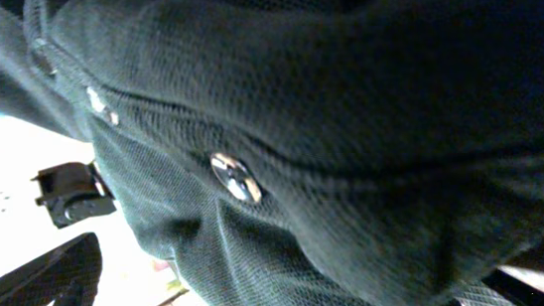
### How far into the scene is the black garment, counting from the camera (inches)? Just the number.
2.1

### How much distance separates the camera from the shiny stud (inches)? Just the number.
2.8

### Next: overall length of the shiny stud. (in inches) Just the number.
0.6

